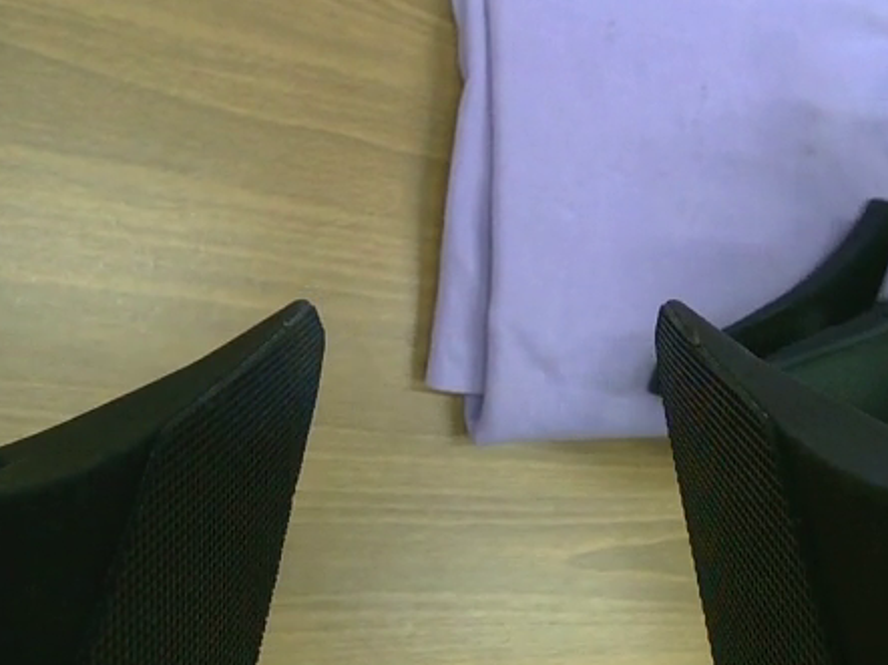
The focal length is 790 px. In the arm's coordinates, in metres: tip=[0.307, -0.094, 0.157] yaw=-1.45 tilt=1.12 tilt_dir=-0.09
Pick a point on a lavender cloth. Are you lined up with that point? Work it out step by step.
Lavender cloth: pixel (684, 111)
Spot straight below the gripper: (339, 348)
Error right in the image ≈ 0.136 m
Error up in the image ≈ 0.100 m
Image right, in the arm's axes = (cos(yaw), sin(yaw)) = (cos(-1.45), sin(-1.45)) = (0.121, -0.993)
Image up, in the arm's axes = (-sin(yaw), cos(yaw)) = (0.993, 0.121)
Move = error right × image right + error up × image up = 0.136 × (0.121, -0.993) + 0.100 × (0.993, 0.121) = (0.116, -0.123) m
Target = tip + move = (0.307, -0.094) + (0.116, -0.123) = (0.423, -0.217) m
Length of the move = √(0.116² + (-0.123)²) = 0.169 m
Lined up (within 0.02 m)? 0.169 ≥ 0.02, so no
